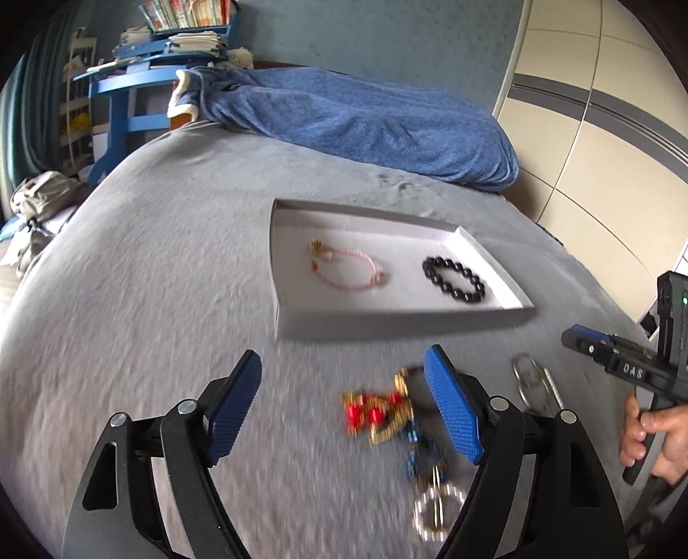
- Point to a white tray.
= (x=494, y=262)
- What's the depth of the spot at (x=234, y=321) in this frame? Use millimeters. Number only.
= 196
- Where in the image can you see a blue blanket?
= (x=366, y=125)
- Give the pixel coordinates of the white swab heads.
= not in frame
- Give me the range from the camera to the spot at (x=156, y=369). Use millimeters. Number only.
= 142
